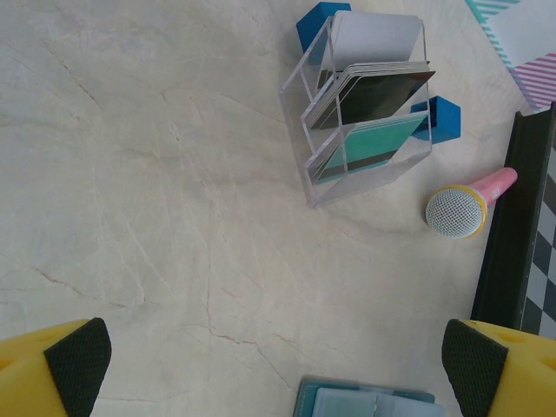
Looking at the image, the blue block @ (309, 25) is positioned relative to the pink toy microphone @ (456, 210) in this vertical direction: up.
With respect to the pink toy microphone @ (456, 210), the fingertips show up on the left side of the frame.
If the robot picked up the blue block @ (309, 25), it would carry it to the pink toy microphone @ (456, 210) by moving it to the right in the frame.
